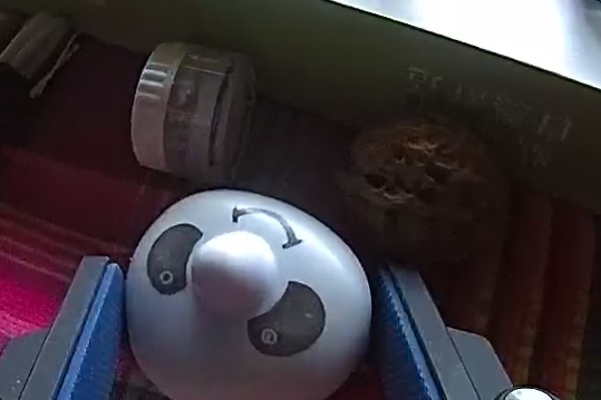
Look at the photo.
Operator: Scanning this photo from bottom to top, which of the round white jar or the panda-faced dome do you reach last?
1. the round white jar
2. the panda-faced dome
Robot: 1
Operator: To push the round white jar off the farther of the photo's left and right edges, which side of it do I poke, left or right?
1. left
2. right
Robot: 1
